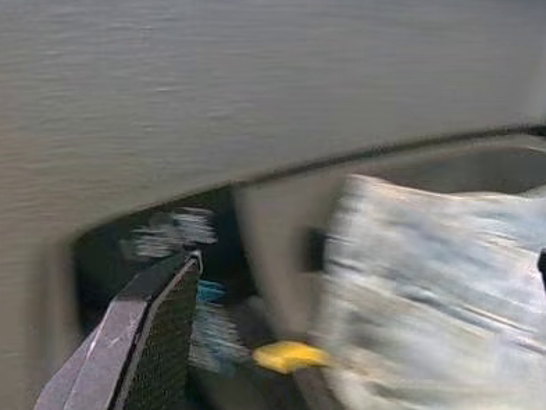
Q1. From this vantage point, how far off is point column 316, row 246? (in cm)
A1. Point column 316, row 246 sits about 32.7 cm away.

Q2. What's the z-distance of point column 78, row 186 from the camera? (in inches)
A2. Maybe 18.3 in.

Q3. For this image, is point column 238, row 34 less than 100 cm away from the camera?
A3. Yes.

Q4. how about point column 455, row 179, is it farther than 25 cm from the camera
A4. Yes.

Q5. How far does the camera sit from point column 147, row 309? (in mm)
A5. Looks like 87 mm.

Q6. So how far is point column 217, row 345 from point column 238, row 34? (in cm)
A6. Around 29.9 cm, point to point.

